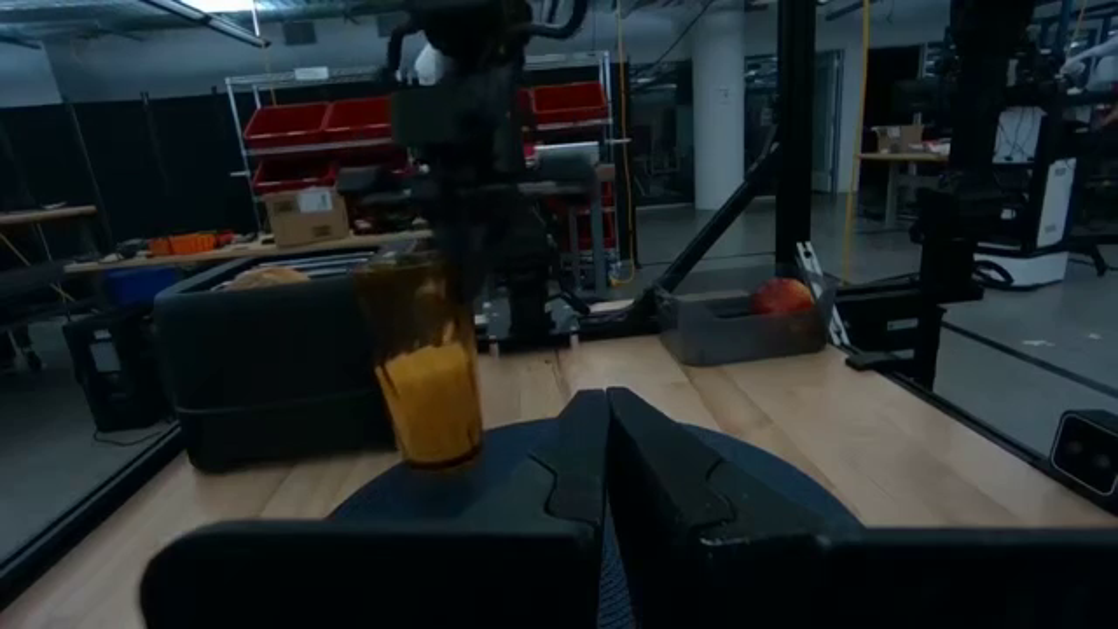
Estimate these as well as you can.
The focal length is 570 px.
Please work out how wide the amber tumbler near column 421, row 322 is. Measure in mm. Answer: 75 mm
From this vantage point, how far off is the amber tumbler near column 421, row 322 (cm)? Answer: 39.3 cm
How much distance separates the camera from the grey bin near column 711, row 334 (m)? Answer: 0.670 m
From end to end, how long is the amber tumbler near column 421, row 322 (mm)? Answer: 160 mm
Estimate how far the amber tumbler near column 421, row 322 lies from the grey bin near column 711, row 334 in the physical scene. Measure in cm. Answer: 39.0 cm
